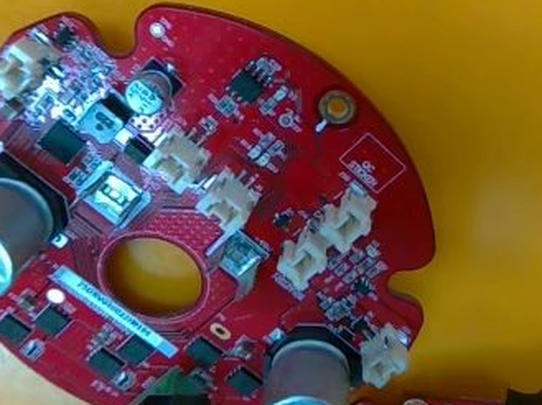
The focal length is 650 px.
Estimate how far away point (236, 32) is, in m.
0.108
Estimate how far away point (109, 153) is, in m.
0.113
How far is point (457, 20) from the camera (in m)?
0.120
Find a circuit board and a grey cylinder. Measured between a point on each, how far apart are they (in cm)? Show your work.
Circuit board: pixel (280, 186), depth ≈ 11.7 cm
Grey cylinder: pixel (305, 395), depth ≈ 11.6 cm
Offset in the image plane ≈ 3.8 cm
Depth offset = 11.7 − 11.6 = 0.1 cm
Straight-line distance = √(offset in the image plane² + depth offset²) = √(3.8² + 0.1²) = 3.8 cm
